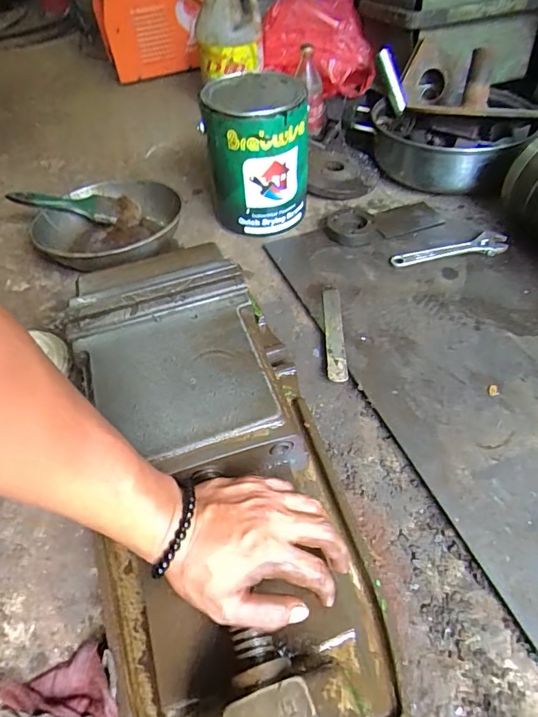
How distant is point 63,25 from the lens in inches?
60.90

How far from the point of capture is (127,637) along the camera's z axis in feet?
1.322

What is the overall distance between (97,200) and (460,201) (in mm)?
675

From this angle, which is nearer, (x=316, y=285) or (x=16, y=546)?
(x=16, y=546)

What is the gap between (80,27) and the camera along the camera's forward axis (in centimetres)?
146.1

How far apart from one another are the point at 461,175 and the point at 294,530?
2.455 ft

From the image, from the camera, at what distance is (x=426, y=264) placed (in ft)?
2.395

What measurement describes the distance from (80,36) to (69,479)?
68.66 inches

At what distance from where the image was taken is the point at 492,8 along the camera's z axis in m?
0.878

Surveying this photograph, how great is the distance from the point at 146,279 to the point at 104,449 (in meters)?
0.305

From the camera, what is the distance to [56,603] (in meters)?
0.446

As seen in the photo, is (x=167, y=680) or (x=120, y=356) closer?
(x=167, y=680)

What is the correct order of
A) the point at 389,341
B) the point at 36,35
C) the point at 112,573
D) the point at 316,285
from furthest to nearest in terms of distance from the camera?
the point at 36,35
the point at 316,285
the point at 389,341
the point at 112,573

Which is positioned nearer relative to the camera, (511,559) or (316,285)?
(511,559)

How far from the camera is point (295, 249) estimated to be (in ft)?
2.571

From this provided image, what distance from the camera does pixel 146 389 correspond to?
442 millimetres

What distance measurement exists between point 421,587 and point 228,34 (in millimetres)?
1106

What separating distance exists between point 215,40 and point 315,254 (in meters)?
0.660

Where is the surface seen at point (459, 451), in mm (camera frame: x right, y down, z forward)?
(214, 104, 512)

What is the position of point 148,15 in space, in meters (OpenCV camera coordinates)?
(-0.319, -0.912, 1.215)

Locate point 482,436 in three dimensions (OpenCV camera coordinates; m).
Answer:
(0.244, 0.089, 0.522)

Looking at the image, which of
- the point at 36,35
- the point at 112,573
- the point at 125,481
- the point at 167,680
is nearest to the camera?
the point at 125,481

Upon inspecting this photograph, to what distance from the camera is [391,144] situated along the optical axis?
0.875 meters
